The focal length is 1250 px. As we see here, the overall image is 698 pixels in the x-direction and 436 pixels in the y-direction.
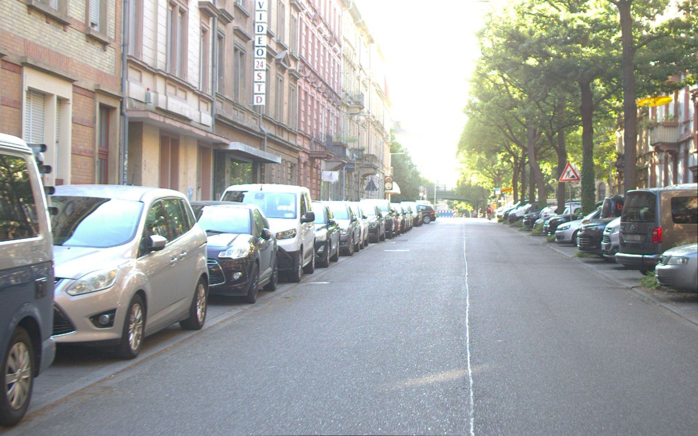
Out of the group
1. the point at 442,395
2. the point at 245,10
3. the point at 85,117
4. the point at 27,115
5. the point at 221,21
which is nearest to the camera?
the point at 442,395

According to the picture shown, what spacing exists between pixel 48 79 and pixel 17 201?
17101 mm

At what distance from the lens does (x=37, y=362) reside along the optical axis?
27.8 feet

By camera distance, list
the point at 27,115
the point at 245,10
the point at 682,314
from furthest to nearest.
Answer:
the point at 245,10, the point at 27,115, the point at 682,314

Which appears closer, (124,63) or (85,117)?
(85,117)

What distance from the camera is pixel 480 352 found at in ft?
42.1

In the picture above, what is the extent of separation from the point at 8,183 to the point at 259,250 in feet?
33.1

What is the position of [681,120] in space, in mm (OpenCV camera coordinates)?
(17860, -4958, 66467)

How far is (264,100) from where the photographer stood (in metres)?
48.7

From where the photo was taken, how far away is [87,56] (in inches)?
1065

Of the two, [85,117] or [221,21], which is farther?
[221,21]

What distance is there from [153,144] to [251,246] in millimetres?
15667

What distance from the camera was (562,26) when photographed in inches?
1780

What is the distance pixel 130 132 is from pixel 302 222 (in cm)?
907

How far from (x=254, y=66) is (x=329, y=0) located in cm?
2565

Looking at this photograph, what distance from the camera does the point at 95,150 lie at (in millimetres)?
27777

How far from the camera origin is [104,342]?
36.6 feet

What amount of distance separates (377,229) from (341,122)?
3908cm

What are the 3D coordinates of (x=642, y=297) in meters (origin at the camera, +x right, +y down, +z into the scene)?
(4.91, 1.39, 20.66)

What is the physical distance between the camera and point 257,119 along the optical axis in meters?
48.0

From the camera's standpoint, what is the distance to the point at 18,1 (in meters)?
22.9

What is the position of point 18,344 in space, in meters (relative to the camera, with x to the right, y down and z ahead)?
(-2.11, 0.84, 8.00)

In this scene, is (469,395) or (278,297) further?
(278,297)
